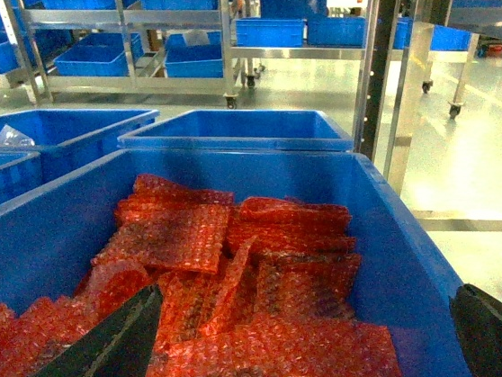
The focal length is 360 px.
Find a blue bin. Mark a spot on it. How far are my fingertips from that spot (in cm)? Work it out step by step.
Where the fingertips would meet: pixel (303, 296), depth ≈ 10.1 cm
Blue bin: pixel (282, 130), depth ≈ 94.5 cm
Forward = object depth − fingertip depth = 94.5 − 10.1 = 84.4 cm
Right of the fingertips ≈ 1.9 cm
Down from the fingertips ≈ -24.5 cm
Straight-line distance = √(forward² + right² + down²) = √(84.4² + 1.9² + (-24.5)²) = 87.9 cm
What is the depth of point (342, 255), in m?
0.42
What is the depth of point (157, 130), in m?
0.67
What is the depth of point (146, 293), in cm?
9.2
